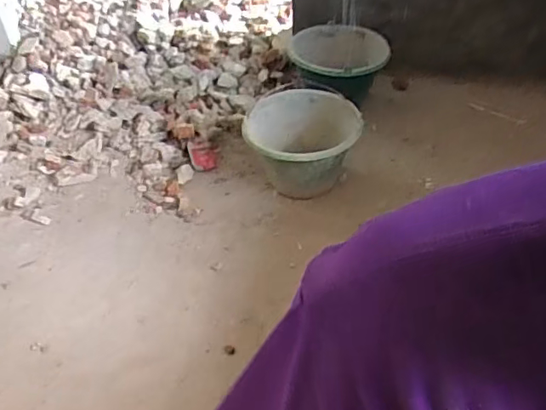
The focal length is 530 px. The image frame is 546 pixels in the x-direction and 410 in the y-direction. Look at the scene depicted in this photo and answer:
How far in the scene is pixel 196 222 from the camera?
4.006 ft

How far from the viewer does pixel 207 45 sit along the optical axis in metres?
1.683

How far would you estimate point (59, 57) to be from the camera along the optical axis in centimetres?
158.5

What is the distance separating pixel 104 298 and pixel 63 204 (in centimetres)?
33.1

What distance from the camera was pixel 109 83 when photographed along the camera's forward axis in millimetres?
1592

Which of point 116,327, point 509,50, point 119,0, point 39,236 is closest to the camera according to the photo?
point 116,327

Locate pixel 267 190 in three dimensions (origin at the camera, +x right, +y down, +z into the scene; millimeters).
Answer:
(-14, -36, 1292)

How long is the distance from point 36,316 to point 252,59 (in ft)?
3.257

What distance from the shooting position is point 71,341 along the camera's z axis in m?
0.997

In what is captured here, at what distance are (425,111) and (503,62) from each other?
0.249 m

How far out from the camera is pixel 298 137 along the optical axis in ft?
4.267

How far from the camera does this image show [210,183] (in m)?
1.332

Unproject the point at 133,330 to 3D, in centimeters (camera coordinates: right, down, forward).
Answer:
(-27.2, 24.4, 102.3)

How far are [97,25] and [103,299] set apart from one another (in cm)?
95.4

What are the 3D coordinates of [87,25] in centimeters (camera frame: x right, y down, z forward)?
(-57.0, -55.2, 161.6)

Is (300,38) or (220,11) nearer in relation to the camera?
(300,38)

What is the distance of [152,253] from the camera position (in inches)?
45.73

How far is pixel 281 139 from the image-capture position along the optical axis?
4.242ft

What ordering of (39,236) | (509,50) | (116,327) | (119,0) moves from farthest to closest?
(119,0) → (509,50) → (39,236) → (116,327)

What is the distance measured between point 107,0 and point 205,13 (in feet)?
1.012

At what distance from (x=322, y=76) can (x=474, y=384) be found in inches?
47.62

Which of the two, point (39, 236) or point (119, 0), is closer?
point (39, 236)

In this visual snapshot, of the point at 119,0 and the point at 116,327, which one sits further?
the point at 119,0
